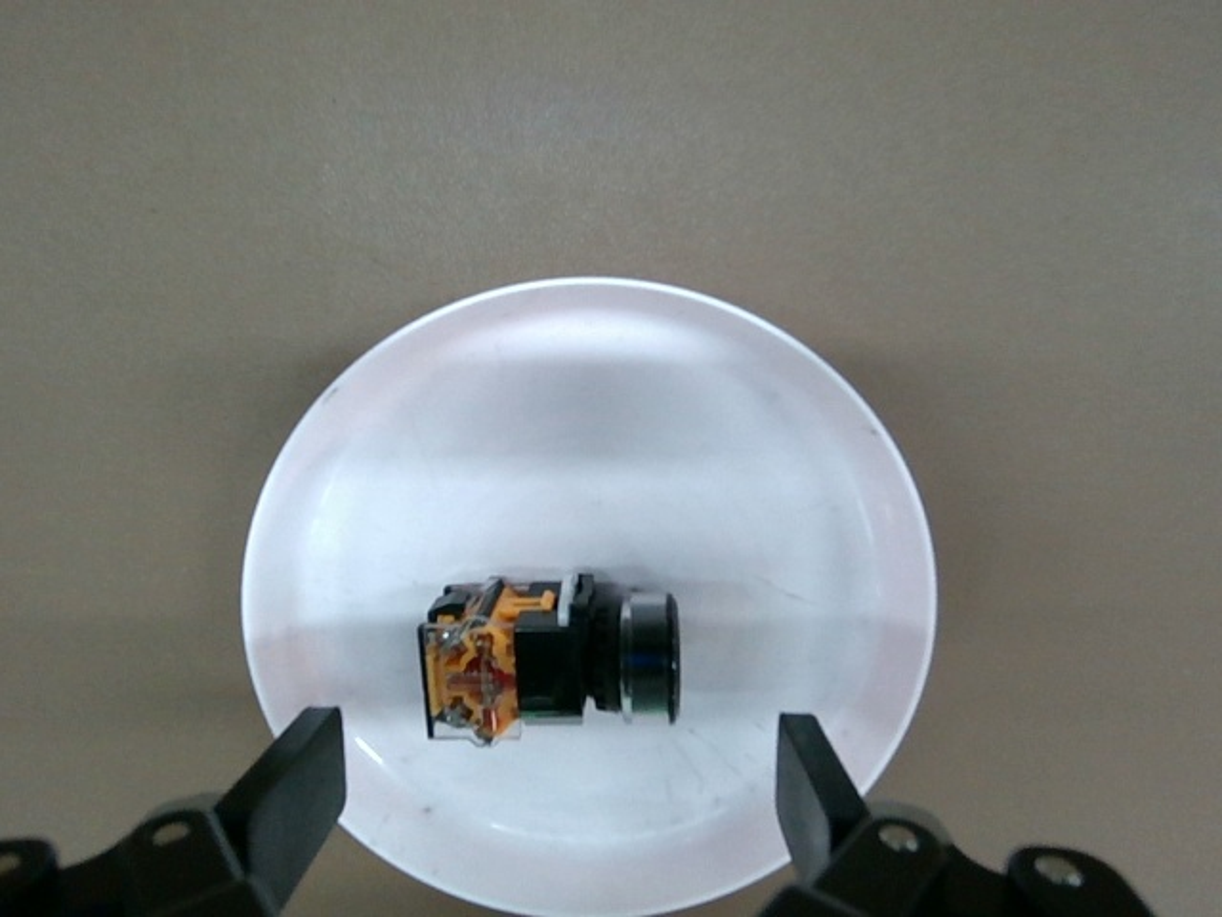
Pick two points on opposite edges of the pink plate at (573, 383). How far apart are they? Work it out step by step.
Real size ≈ 18.3 cm
Edge pixels: (241, 597), (936, 597)
Size in the image = 936 - 241 = 695 px
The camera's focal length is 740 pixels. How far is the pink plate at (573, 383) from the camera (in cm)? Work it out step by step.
Distance from the camera = focal length × real size / size in the image = 740 × 18.3 / 695 = 19.5 cm
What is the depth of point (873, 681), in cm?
21.0
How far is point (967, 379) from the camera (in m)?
0.204
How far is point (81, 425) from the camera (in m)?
0.200
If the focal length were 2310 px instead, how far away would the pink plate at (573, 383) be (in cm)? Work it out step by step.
Distance from the camera = focal length × real size / size in the image = 2310 × 18.3 / 695 = 60.8 cm
